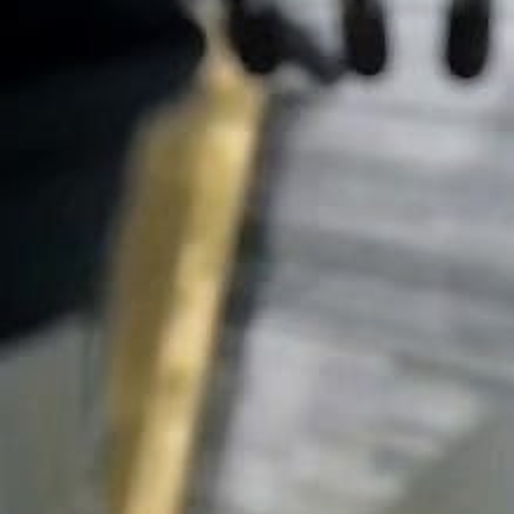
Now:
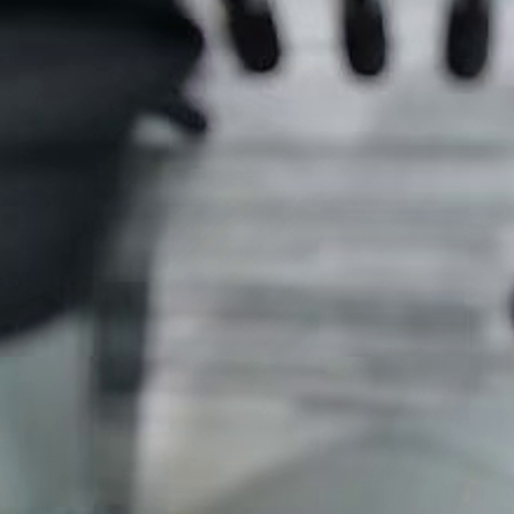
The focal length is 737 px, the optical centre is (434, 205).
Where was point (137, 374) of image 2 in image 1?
[246, 310]
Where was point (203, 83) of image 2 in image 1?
hidden
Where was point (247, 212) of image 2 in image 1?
[368, 169]
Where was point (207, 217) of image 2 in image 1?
[329, 169]
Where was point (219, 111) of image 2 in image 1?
hidden
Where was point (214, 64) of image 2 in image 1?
hidden
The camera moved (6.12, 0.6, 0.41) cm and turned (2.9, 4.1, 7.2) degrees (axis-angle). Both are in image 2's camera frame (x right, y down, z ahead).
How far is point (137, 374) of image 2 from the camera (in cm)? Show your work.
Match in image 1: (246, 310)
Lens distortion: small
Corrected for the turn = (246, 310) rotated by (-2.9, -4.1, -7.2) degrees = (204, 378)
Shift in x = 204 − 137 = 67 px
Pixels from centre = 204 − 434 = -230 px
Depth = (focal length × move right − pixels from centre × move ahead) / shift = (737 × 6.12 − (-230) × 0.41) / 67 = (4510.44 − (-94.3)) / 67 = 4604.74 / 67 = 68.7 cm
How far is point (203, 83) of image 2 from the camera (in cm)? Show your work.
Match in image 1: hidden, so can't triangulate
Estimated depth ≈ 71.8 cm
